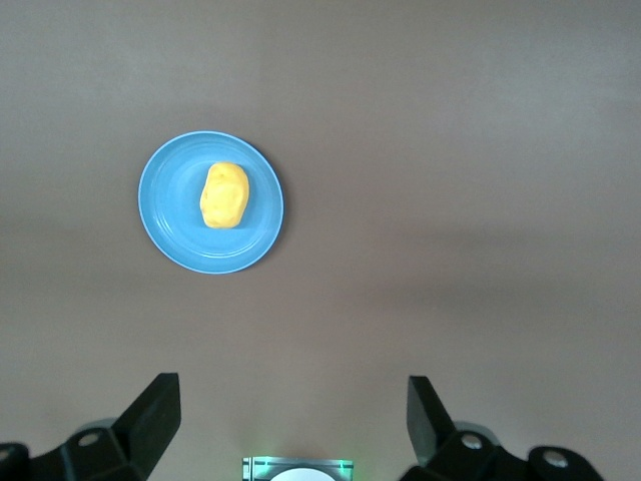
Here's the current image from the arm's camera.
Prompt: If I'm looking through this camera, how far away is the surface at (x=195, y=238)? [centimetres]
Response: 56.1 centimeters

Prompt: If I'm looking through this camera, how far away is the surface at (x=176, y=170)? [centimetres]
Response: 53.4 centimeters

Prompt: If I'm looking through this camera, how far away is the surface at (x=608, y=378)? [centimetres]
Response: 62.8 centimeters

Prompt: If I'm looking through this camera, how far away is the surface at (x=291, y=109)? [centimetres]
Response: 51.9 centimeters

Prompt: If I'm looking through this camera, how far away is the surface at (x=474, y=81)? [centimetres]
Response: 51.0 centimeters

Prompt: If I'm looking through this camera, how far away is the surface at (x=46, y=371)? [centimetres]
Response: 62.3 centimeters

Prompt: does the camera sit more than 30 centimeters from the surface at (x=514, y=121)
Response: Yes

